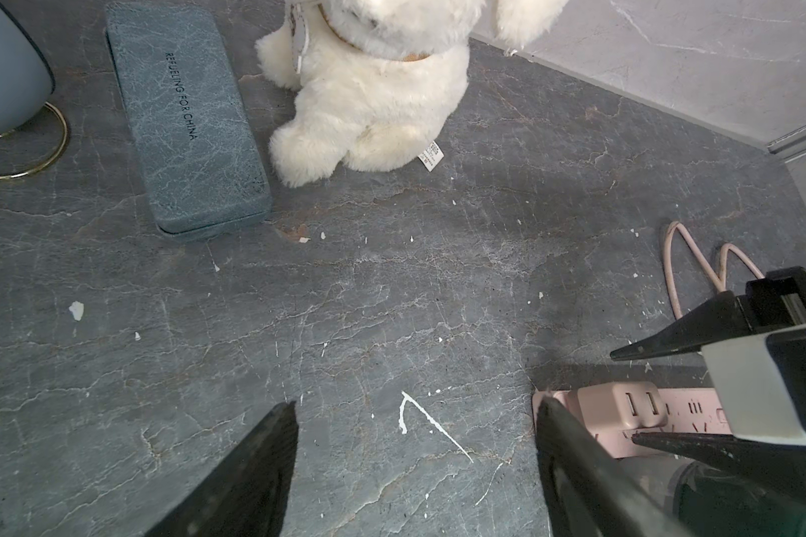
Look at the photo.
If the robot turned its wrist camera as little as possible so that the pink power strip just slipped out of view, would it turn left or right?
left
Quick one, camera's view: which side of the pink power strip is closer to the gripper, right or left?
left
